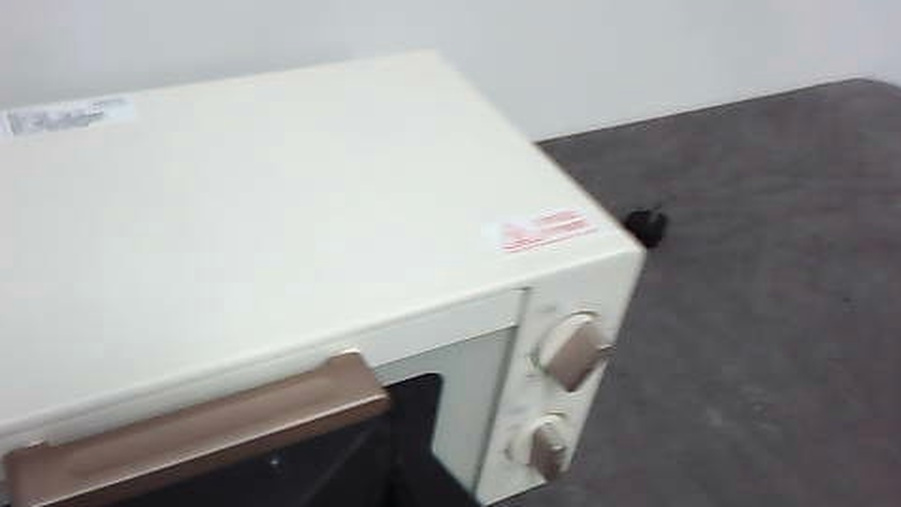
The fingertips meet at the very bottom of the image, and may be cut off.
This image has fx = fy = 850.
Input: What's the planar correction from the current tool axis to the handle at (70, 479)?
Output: 4.2 inches to the left, then 3.5 inches down
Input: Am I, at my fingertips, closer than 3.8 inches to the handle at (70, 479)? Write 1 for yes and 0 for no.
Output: 0
